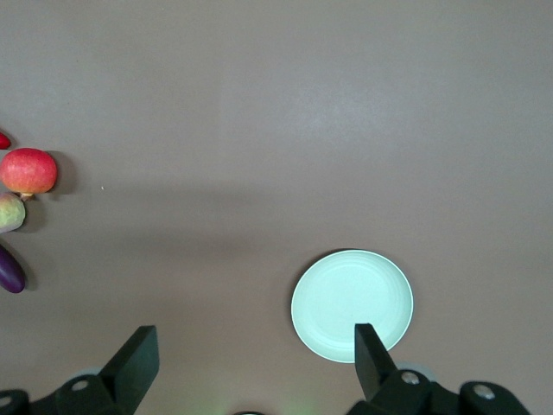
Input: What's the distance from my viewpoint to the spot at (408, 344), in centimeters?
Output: 65.4 cm
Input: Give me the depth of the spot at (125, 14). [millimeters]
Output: 544 mm
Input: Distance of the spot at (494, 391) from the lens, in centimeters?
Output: 9.4 cm
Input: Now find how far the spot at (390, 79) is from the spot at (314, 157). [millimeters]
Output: 182 mm
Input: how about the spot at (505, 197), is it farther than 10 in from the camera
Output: Yes
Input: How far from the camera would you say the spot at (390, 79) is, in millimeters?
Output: 561 mm
